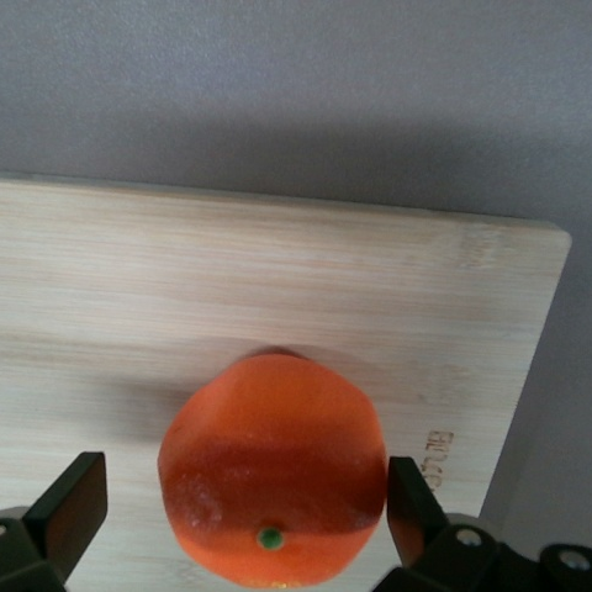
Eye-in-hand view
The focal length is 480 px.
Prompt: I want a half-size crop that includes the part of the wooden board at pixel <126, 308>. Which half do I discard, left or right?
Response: right

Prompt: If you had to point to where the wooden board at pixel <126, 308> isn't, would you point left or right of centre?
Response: right

